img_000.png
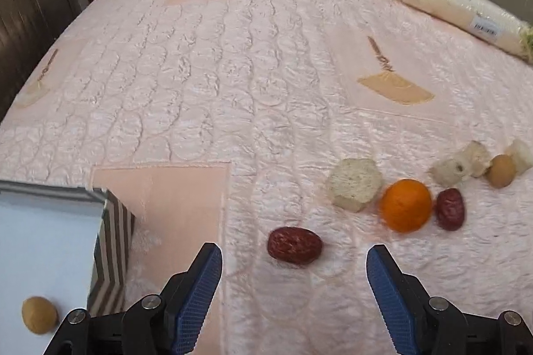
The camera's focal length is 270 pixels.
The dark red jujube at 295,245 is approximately 2.0 centimeters in width.
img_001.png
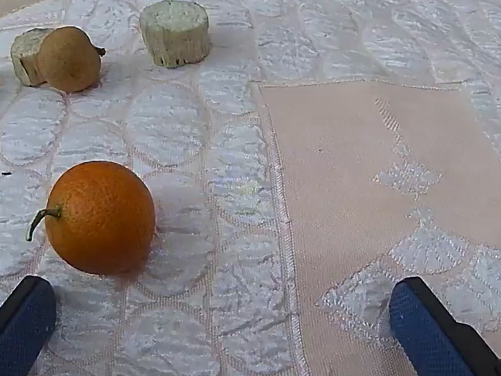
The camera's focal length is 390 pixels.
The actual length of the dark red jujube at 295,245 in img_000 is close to 2.9 centimeters.
